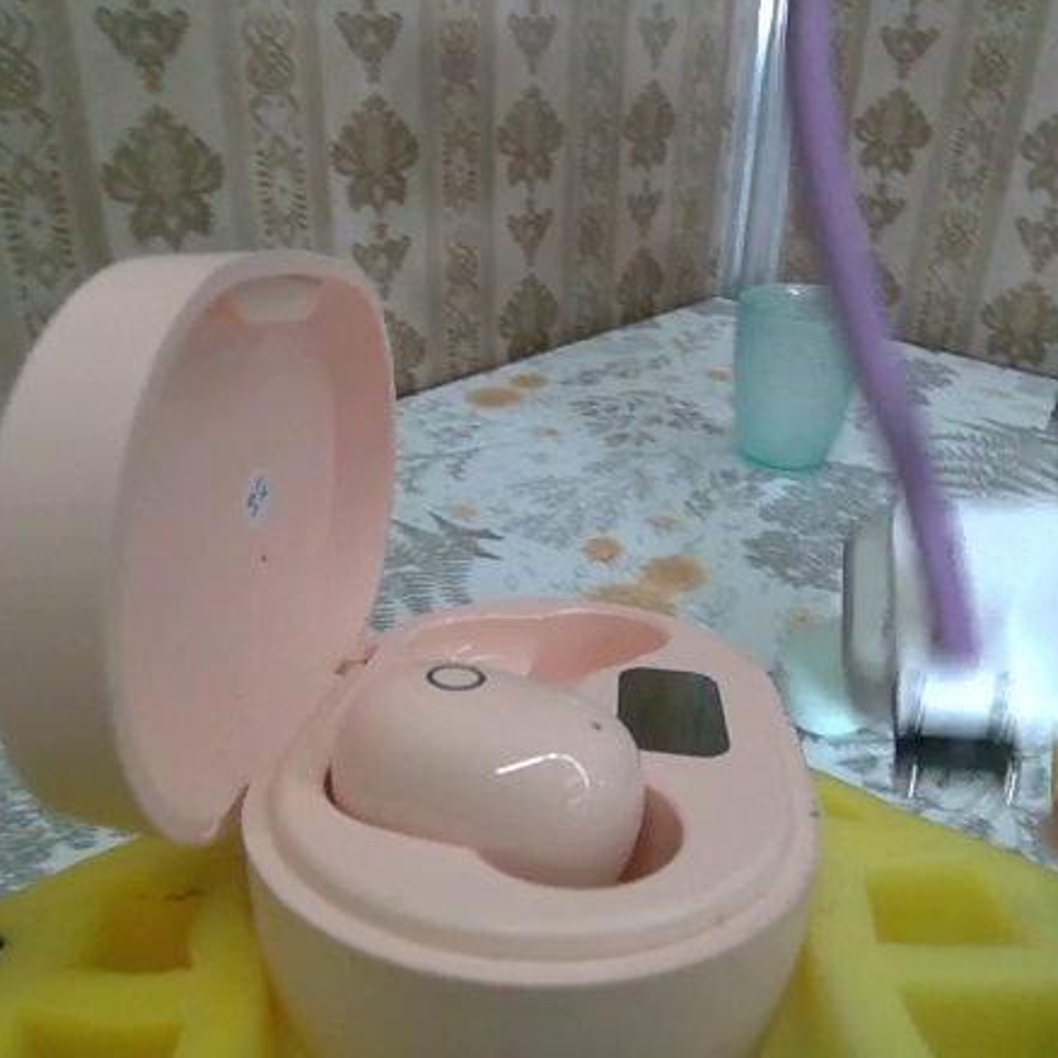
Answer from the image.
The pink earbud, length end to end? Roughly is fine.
about 2 cm
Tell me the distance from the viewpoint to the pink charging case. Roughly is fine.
about 7 cm
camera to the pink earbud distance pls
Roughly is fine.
about 6 cm
